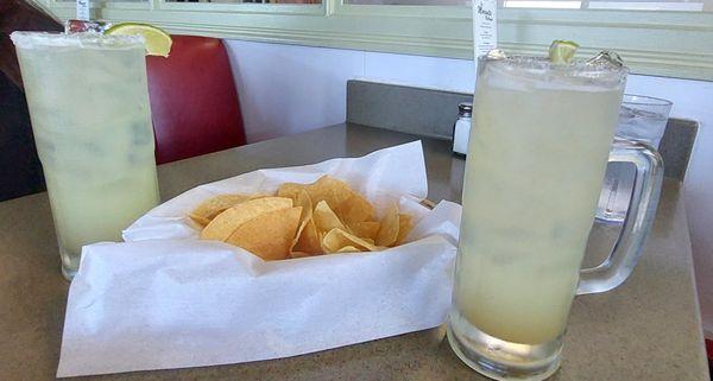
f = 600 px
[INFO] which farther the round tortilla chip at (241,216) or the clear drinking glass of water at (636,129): The clear drinking glass of water.
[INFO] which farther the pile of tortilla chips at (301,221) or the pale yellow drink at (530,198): The pile of tortilla chips.
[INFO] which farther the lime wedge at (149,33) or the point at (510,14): The point at (510,14).
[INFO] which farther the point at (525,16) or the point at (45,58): The point at (525,16).
